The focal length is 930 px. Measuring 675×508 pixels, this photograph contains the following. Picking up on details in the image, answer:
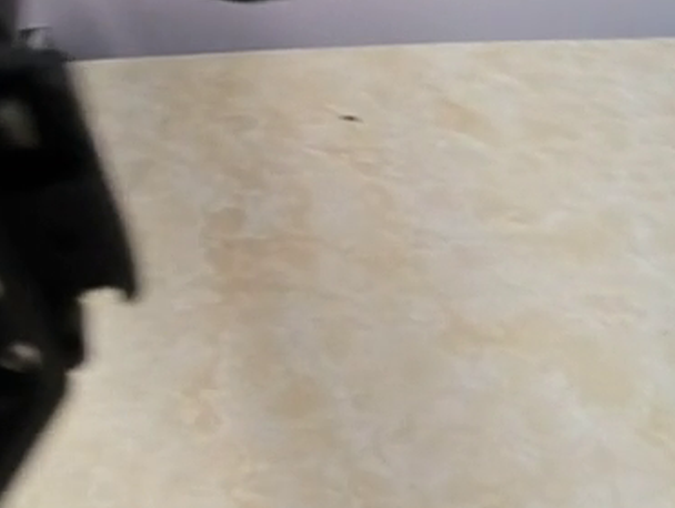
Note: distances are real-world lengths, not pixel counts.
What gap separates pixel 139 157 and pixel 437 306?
0.740ft

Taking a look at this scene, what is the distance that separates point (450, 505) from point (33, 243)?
320 mm

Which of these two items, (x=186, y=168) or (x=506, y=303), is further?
(x=186, y=168)

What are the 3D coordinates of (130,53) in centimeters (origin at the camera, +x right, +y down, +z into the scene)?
(-17.2, -16.7, 74.8)

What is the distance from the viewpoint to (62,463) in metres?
0.450

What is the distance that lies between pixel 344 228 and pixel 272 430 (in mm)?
151

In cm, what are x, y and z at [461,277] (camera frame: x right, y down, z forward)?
(7.3, 1.4, 55.0)

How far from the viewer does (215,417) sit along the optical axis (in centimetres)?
47.4

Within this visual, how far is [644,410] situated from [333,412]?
168mm

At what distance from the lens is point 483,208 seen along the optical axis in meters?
0.591

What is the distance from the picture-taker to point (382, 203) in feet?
1.936

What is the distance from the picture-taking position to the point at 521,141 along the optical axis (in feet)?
2.097

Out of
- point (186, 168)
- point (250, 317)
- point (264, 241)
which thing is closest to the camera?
point (250, 317)

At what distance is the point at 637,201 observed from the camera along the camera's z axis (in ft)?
1.978

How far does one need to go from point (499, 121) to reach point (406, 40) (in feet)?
0.537

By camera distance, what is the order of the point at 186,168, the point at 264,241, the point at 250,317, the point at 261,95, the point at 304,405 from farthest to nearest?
the point at 261,95
the point at 186,168
the point at 264,241
the point at 250,317
the point at 304,405

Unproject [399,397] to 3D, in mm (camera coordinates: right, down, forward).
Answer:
(33, 76, 489)

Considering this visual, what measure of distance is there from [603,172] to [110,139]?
0.337m

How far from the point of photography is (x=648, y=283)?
553 millimetres

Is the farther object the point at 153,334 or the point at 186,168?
the point at 186,168

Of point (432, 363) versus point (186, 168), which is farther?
point (186, 168)

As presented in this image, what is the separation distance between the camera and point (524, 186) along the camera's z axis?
1.991 ft

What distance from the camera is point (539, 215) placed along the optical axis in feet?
1.930
